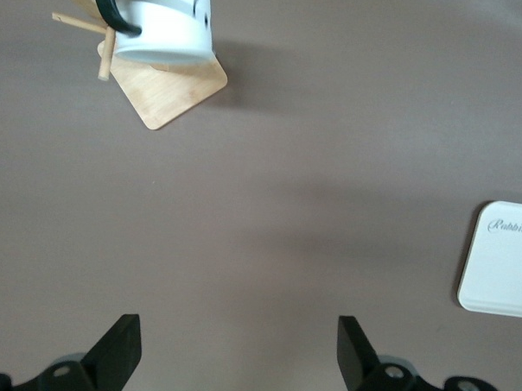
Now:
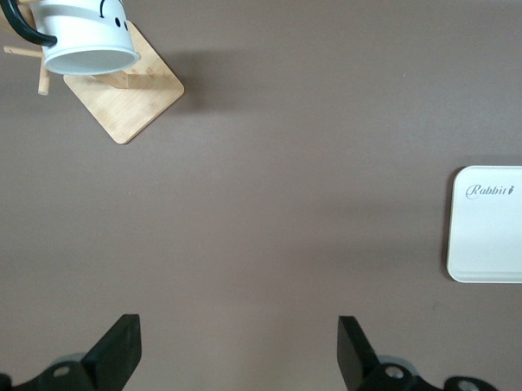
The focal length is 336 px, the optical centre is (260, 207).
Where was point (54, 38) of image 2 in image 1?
[139, 29]
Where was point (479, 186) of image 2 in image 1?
[501, 221]
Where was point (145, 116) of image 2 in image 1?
[183, 103]
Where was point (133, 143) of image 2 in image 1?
[165, 130]
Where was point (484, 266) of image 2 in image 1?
[492, 297]
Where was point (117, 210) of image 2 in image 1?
[138, 197]
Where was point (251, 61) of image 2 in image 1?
[302, 63]
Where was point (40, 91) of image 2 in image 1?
[100, 76]
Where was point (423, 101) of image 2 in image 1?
[465, 130]
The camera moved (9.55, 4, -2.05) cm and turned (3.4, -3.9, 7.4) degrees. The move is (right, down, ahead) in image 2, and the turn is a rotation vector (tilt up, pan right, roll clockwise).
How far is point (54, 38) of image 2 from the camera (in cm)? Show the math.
In image 1: (139, 29)
Lens distortion: small
Corrected for the turn = (139, 29) rotated by (-3.4, 3.9, -7.4) degrees = (148, 72)
Shift in x = 148 - 54 = 94 px
Pixels from centre = 148 - 260 = -112 px
Depth = (focal length * move right - pixels from centre * move ahead) / shift = (336 * 9.55 - (-112) * (-2.05)) / 94 = (3208.8 - 229.6) / 94 = 2979.2 / 94 = 31.7 cm
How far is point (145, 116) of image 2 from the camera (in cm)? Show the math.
In image 1: (183, 103)
Lens distortion: small
Corrected for the turn = (183, 103) rotated by (-3.4, 3.9, -7.4) degrees = (197, 135)
Shift in x = 197 - 145 = 52 px
Pixels from centre = 197 - 260 = -63 px
Depth = (focal length * move right - pixels from centre * move ahead) / shift = (336 * 9.55 - (-63) * (-2.05)) / 52 = (3208.8 - 129.15) / 52 = 3079.65 / 52 = 59.2 cm
